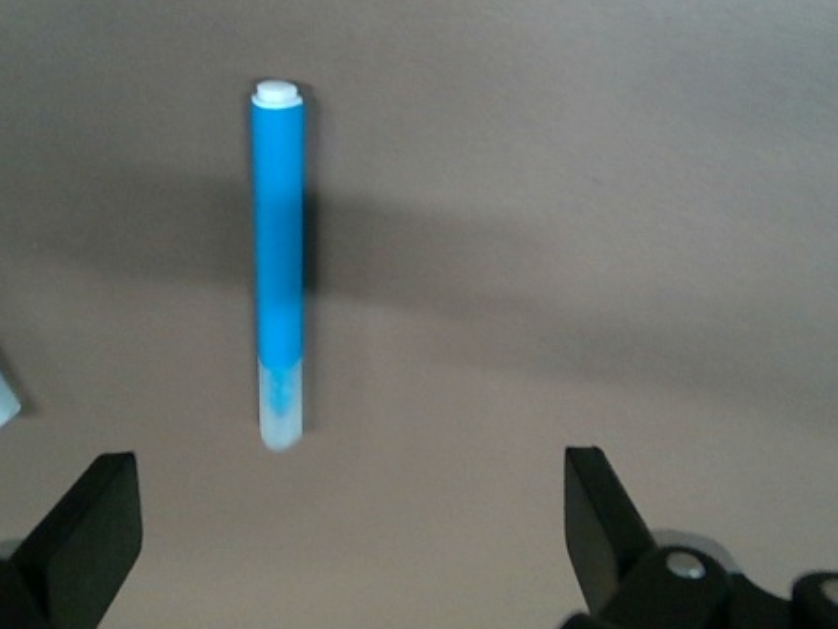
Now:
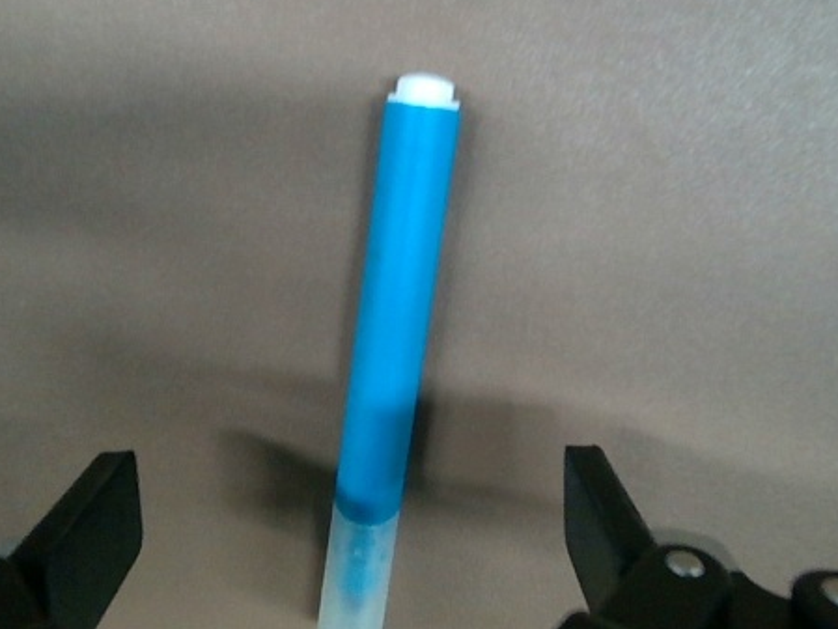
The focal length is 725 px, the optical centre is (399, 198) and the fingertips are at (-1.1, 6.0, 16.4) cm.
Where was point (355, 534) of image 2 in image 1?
[273, 374]
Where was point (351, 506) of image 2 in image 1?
[269, 362]
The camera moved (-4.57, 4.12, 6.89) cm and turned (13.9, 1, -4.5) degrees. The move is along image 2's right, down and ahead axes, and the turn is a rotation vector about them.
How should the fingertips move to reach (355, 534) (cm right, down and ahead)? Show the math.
In image 1: (273, 374)
Lens distortion: small
Without the rotation = (273, 374) rotated by (-13.9, -1, 4.5) degrees = (225, 564)
Disparity in x = 225 - 355 = -130 px
Pixels from centre = 225 - 399 = -174 px
Depth = (focal length * move right - pixels from centre * move ahead) / disparity = (725 * (-4.57) - (-174) * 6.89) / (-130) = (-3313.25 - (-1198.86)) / (-130) = -2114.39 / (-130) = 16.3 cm
Right of the camera = (x - centre x) * depth / focal length = (355 - 399) * 16.3 / 725 = -1.0 cm
Down from the camera = (y - centre y) * depth / focal length = (534 - 198) * 16.3 / 725 = 7.6 cm
Offset = (right, down, depth) - fingertips = (-1.0, 7.6, 16.3) - (-1.1, 6.0, 16.4) = (0.1, 1.6, -0.1) cm
Between the fingers? maybe
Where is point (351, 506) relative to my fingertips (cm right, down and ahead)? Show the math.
In image 1: (269, 362)
Lens distortion: small
Without the rotation = (269, 362) rotated by (-13.9, -1, 4.5) degrees = (223, 550)
Disparity in x = 223 - 351 = -128 px
Pixels from centre = 223 - 399 = -176 px
Depth = (focal length * move right - pixels from centre * move ahead) / disparity = (725 * (-4.57) - (-176) * 6.89) / (-128) = (-3313.25 - (-1212.64)) / (-128) = -2100.61 / (-128) = 16.4 cm
Right of the camera = (x - centre x) * depth / focal length = (351 - 399) * 16.4 / 725 = -1.1 cm
Down from the camera = (y - centre y) * depth / focal length = (506 - 198) * 16.4 / 725 = 7.0 cm
Offset = (right, down, depth) - fingertips = (-1.1, 7.0, 16.4) - (-1.1, 6.0, 16.4) = (0.0, 1.0, 0.0) cm
Between the fingers? maybe
